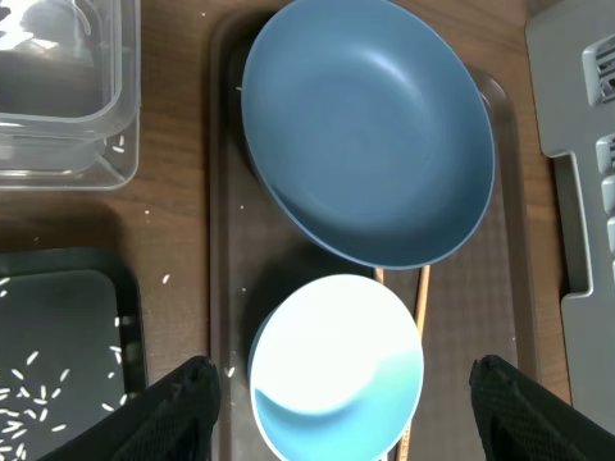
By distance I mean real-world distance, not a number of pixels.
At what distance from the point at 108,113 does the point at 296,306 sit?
166 millimetres

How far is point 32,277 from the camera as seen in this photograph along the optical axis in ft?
0.769

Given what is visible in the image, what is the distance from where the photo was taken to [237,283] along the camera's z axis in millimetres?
280

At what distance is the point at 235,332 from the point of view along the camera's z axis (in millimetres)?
275

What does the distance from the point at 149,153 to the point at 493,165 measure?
249 mm

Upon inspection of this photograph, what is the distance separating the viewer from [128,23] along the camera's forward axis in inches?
6.78

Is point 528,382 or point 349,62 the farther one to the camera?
point 349,62

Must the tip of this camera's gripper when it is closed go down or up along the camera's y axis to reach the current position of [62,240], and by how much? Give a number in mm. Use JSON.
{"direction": "up", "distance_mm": 28}

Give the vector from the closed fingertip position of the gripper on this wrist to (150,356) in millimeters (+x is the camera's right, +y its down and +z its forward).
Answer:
(-100, 41, 160)

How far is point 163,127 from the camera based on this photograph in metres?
0.275

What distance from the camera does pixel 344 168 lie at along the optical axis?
0.323 meters

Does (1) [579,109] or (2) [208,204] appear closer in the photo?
(2) [208,204]

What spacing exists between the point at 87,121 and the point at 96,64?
12.0 centimetres

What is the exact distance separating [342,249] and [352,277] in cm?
2.2

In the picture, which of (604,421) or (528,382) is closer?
(528,382)

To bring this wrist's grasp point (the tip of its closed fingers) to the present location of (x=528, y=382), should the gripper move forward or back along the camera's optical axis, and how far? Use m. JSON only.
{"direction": "back", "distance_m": 0.019}

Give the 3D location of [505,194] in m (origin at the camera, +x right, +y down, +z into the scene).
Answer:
(0.196, -0.036, 0.397)

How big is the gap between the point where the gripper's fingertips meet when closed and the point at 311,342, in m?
0.201

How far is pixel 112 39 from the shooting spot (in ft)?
0.578

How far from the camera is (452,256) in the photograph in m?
0.362

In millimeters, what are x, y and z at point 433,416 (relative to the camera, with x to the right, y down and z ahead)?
(104, 153, 332)

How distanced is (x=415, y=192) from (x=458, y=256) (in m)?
0.077

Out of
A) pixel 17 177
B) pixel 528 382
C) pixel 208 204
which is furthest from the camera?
pixel 208 204

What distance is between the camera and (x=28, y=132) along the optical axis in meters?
0.166

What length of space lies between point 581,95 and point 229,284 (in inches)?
15.35

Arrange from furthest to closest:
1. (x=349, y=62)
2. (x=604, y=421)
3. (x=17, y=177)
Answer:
(x=604, y=421) → (x=349, y=62) → (x=17, y=177)

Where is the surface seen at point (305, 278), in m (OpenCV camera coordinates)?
(-0.001, 0.035, 0.301)
